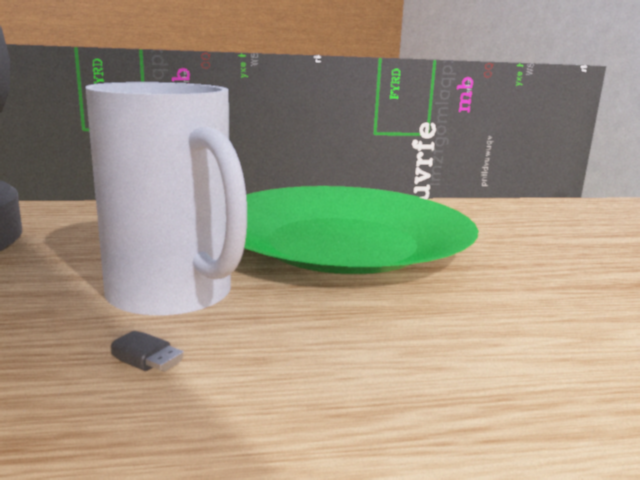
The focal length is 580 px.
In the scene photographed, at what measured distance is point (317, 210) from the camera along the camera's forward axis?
47.1 cm

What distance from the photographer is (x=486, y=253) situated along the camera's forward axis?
41.3 centimetres

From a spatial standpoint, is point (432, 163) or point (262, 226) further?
point (432, 163)

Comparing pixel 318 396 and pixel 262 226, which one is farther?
pixel 262 226

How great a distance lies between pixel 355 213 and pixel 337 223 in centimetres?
2.5

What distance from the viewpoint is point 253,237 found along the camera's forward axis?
0.40m

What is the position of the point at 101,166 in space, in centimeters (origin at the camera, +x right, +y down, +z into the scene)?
(-10.8, -3.6, 28.6)

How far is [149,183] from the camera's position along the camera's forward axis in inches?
11.00

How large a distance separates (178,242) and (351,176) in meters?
0.48

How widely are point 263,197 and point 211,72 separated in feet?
0.94

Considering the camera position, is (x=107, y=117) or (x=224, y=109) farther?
(x=224, y=109)

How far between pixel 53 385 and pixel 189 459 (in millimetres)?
77

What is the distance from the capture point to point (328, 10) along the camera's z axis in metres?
3.70

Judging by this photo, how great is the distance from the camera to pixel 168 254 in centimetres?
29.3

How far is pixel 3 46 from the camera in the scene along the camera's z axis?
362 mm

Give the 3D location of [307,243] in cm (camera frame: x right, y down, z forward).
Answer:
(-0.9, 0.2, 40.6)

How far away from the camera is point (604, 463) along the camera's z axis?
20.7 cm
